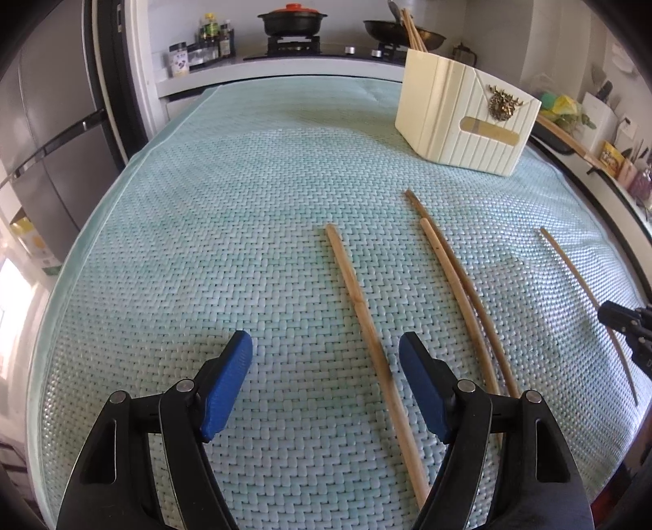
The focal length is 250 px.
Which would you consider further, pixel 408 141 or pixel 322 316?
pixel 408 141

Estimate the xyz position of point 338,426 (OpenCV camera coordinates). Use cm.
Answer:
(0.6, 7.1, 9.9)

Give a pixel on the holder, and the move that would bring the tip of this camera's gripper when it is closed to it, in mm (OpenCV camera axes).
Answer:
(465, 118), offset (151, -196, 71)

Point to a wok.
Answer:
(401, 30)

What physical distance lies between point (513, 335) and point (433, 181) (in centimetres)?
16.5

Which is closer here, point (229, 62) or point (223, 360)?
point (223, 360)

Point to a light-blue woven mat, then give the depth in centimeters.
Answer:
[228, 203], 19.0 centimeters

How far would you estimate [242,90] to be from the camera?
0.444 m

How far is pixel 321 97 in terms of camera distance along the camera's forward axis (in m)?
0.393

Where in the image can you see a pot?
(291, 20)

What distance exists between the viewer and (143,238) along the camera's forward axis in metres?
0.165

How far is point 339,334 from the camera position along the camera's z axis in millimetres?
129

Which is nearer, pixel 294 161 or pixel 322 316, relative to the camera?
pixel 322 316

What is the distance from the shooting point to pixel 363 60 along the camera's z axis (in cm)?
54.3

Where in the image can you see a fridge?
(44, 135)

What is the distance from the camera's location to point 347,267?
15.3 centimetres

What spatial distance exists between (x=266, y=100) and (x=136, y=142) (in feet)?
1.543

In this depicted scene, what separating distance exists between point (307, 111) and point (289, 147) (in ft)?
0.456

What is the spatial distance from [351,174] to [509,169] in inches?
8.94

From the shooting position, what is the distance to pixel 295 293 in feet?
0.468

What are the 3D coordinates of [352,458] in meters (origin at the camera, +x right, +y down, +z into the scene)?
(0.013, 0.084, 0.089)

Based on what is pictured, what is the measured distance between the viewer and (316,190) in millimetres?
203
